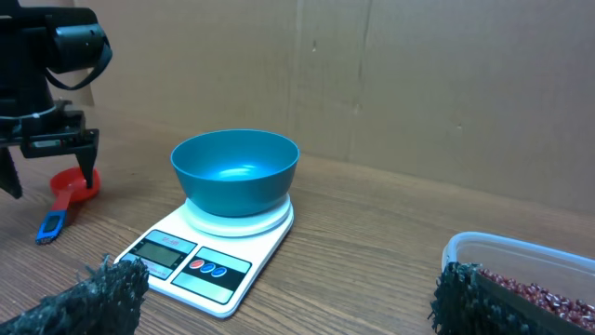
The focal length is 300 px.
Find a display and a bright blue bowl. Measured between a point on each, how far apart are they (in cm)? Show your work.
Display: pixel (152, 251), depth ≈ 34.2 cm
Bright blue bowl: pixel (234, 163), depth ≈ 47.8 cm
Difference in the image plane ≈ 12.2 cm
Depth difference = 47.8 − 34.2 = 13.6 cm
Straight-line distance = √(difference in the image plane² + depth difference²) = √(12.2² + 13.6²) = 18.3 cm
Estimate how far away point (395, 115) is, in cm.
58.0
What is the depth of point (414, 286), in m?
0.34
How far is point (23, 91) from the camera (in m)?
0.31
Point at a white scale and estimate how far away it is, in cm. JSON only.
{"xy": [205, 251], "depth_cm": 34.2}
